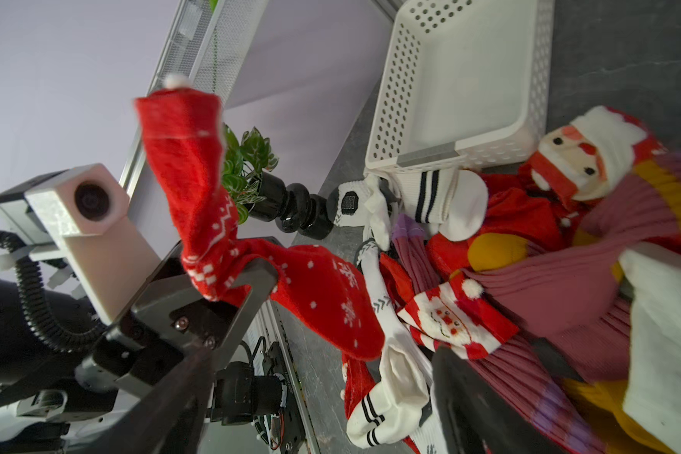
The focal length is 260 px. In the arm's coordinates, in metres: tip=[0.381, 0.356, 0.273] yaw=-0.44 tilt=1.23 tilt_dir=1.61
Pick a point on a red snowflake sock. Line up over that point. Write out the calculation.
Red snowflake sock: pixel (319, 289)
Where the gripper would land: (537, 373)
Error right in the picture ~ -0.039 m
Error up in the picture ~ 0.039 m
Picture right, in the arm's axes = (cos(yaw), sin(yaw)) = (cos(-0.44), sin(-0.44)) = (0.905, -0.426)
Picture up, in the arm's axes = (-sin(yaw), cos(yaw)) = (0.426, 0.905)
Move = error right * picture right + error up * picture up = -0.039 * (0.905, -0.426) + 0.039 * (0.426, 0.905) = (-0.019, 0.052) m
Goal = tip + move = (0.381, 0.356) + (-0.019, 0.052) = (0.362, 0.408) m
Distance to move = sqrt((-0.019)**2 + 0.052**2) = 0.055 m
Lined up before the move (within 0.02 m)? 0.055 >= 0.02, so no
